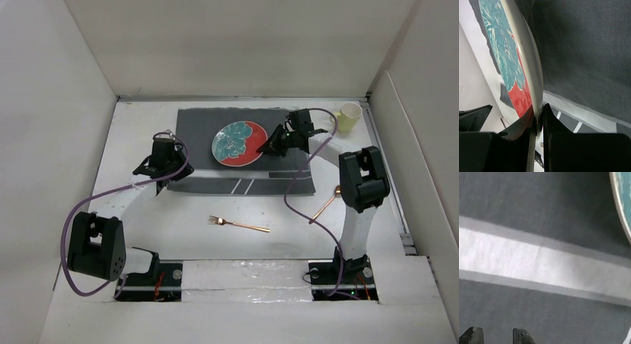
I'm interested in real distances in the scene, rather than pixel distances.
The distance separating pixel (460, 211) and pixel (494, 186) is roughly 2.7 centimetres.
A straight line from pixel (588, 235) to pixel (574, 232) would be 1.3 centimetres long.
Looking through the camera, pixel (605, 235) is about 27.2 centimetres away.
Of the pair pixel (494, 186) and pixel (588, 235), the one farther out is pixel (588, 235).
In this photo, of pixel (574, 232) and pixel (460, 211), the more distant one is pixel (574, 232).
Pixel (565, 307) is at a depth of 26.0 centimetres.
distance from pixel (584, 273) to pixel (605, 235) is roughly 3.2 centimetres
